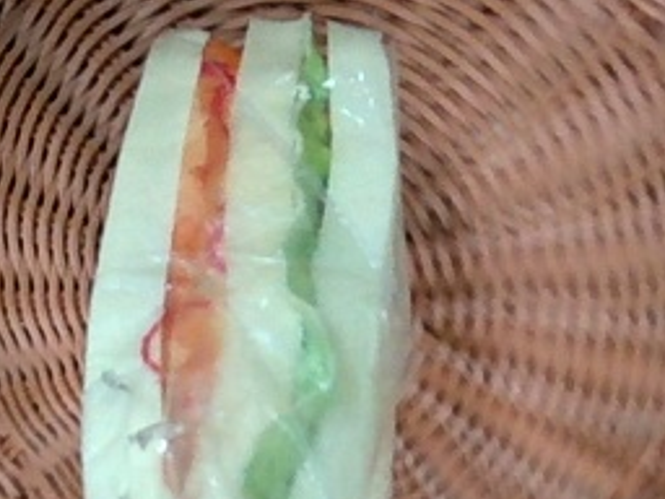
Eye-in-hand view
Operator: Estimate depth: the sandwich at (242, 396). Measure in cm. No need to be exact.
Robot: 13 cm
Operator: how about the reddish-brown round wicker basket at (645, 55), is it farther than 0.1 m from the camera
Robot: yes
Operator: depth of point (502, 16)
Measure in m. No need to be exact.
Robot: 0.25 m
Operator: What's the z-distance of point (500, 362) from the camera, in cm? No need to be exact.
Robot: 26 cm
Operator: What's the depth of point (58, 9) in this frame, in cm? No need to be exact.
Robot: 27 cm
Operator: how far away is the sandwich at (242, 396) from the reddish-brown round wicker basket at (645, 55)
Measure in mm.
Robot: 155 mm
